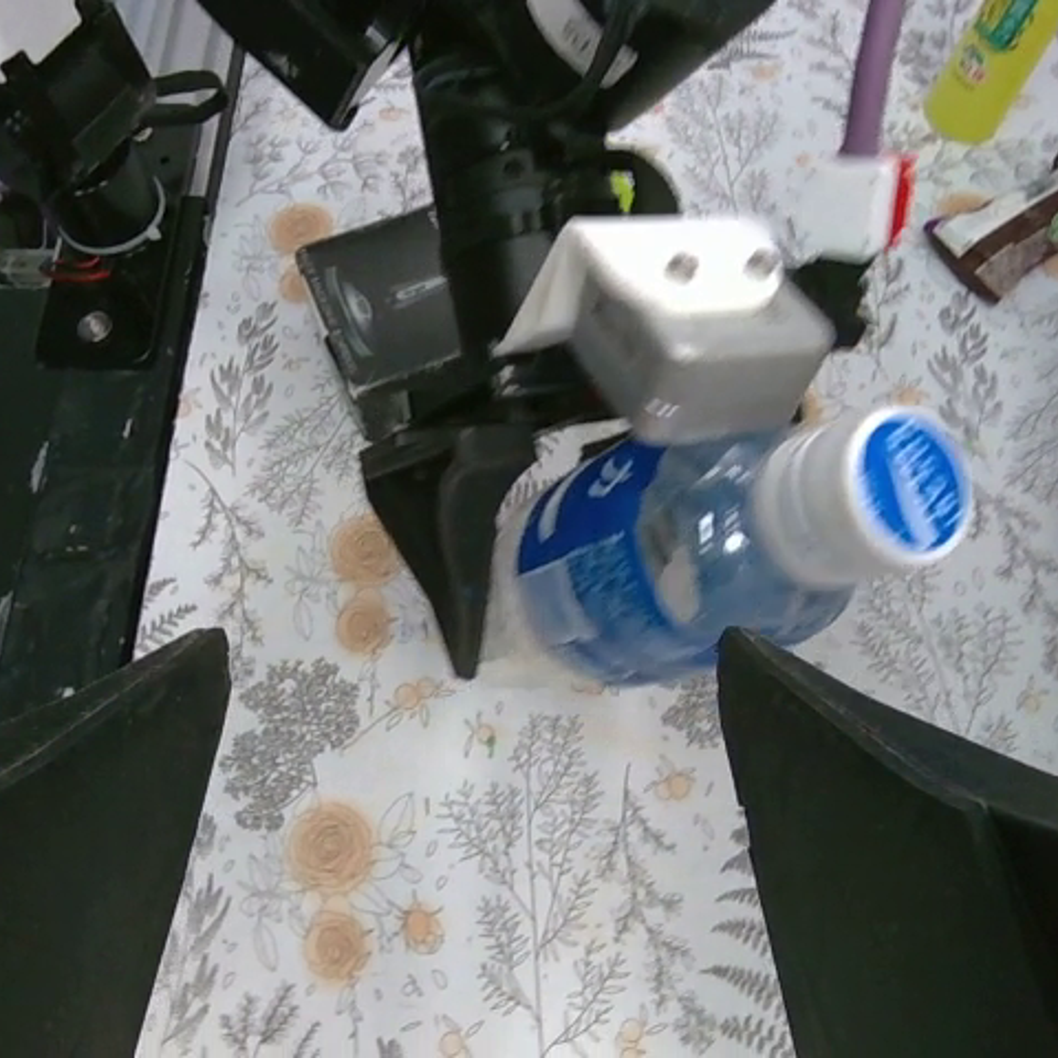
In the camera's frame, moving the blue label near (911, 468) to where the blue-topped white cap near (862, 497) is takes 1.0 centimeters to the left, 0.5 centimeters down and 0.4 centimeters back.
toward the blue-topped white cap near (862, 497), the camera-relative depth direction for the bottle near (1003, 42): closer
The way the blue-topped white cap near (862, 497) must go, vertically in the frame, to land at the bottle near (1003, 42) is up.
